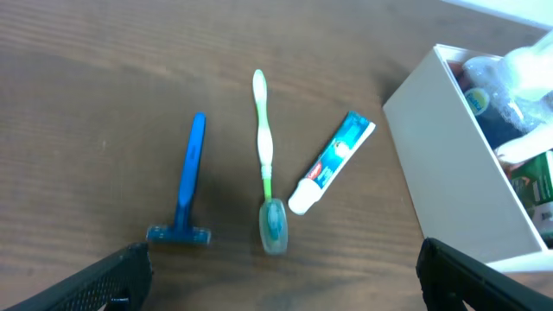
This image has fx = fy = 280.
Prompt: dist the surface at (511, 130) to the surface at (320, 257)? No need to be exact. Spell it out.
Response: Nineteen centimetres.

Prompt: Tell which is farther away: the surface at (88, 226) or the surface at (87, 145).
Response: The surface at (87, 145).

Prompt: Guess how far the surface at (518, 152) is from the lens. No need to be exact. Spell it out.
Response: Twenty-six centimetres.

